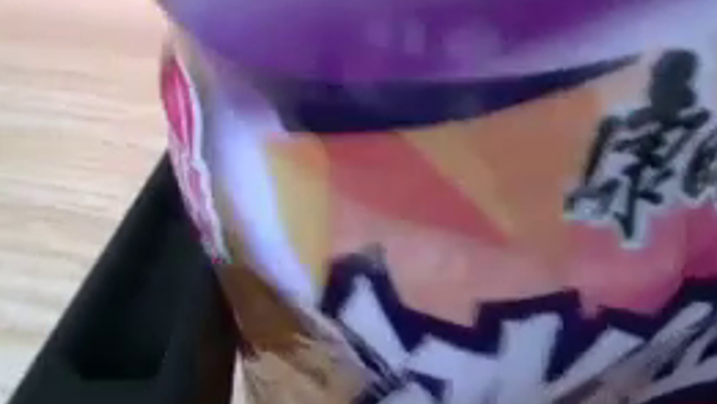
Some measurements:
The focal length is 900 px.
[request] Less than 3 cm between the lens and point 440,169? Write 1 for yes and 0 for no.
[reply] 0
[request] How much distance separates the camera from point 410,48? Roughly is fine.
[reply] 6 cm
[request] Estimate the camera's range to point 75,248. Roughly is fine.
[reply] 26 cm
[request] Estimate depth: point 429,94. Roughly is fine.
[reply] 6 cm
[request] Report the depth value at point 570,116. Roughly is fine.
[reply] 6 cm
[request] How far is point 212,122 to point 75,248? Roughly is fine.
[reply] 20 cm
